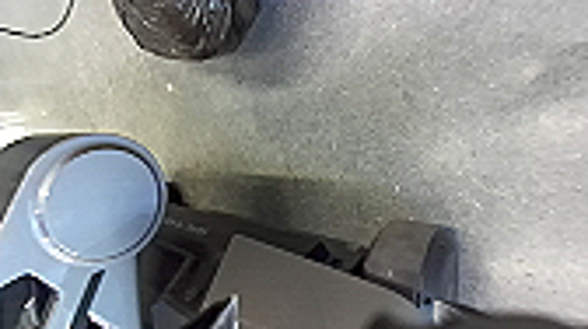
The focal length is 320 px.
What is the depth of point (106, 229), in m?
0.280
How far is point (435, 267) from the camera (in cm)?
30.1
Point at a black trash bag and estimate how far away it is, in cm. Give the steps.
Location: (183, 29)
Edge pixels: (127, 29), (246, 29)
Size in the image = 246 - 127 = 119 px
Actual size ≈ 16.5 cm
Distance = focal length * actual size / size in the image = 320 * 16.5 / 119 = 44.4 cm
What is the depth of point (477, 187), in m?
0.345
